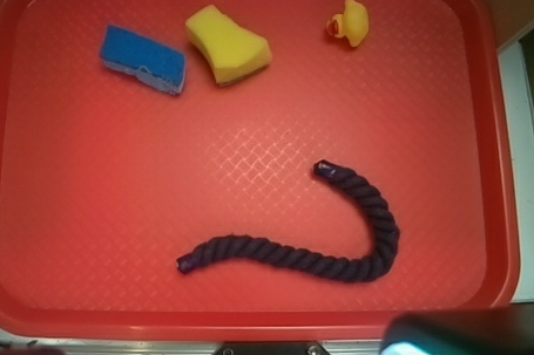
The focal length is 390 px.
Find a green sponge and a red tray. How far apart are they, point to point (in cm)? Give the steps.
Green sponge: at (227, 45), depth ~ 27.1 cm
Red tray: at (11, 223), depth ~ 28.8 cm
Gap in the image plane ~ 20.8 cm
Depth gap = 28.8 - 27.1 = 1.7 cm
Straight-line distance = sqrt(gap in the image plane**2 + depth gap**2) = sqrt(20.8**2 + 1.7**2) = 20.9 cm
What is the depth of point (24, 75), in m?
0.300
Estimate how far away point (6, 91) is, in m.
0.298
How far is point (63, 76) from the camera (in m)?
0.300
